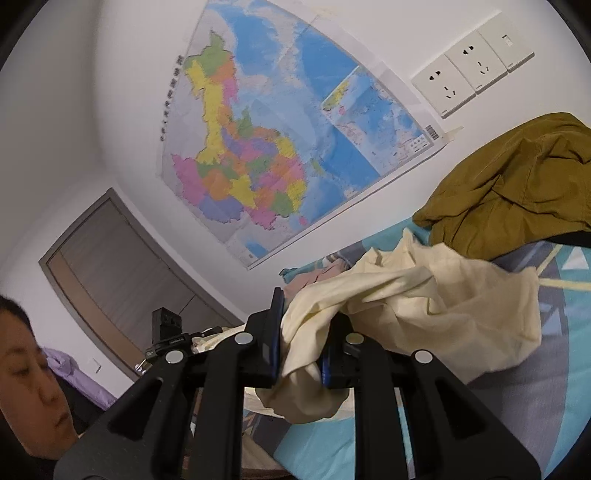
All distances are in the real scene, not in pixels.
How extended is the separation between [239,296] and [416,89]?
1417mm

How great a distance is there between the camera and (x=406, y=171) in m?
0.39

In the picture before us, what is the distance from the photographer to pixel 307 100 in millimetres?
393

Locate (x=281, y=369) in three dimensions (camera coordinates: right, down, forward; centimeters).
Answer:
(-0.6, 4.8, 7.6)

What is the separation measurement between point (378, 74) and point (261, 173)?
1.293 ft

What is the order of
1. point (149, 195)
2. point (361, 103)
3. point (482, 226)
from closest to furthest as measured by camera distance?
point (482, 226), point (361, 103), point (149, 195)

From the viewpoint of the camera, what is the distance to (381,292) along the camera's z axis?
0.313ft

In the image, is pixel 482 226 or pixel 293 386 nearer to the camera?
pixel 293 386

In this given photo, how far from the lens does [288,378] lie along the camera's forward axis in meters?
0.07

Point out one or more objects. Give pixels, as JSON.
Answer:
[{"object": "bed", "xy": [554, 388]}, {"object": "olive-brown garment", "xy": [517, 185]}, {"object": "cream jacket", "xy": [425, 307]}]

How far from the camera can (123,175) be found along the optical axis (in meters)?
1.12

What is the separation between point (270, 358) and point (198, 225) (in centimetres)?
104.8

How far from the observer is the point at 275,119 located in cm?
45.3

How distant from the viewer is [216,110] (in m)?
0.50

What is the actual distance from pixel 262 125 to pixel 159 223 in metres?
1.19

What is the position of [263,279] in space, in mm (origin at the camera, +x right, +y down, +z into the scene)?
(-151, 170, 1050)

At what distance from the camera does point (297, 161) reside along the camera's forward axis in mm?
510

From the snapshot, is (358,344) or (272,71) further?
(272,71)
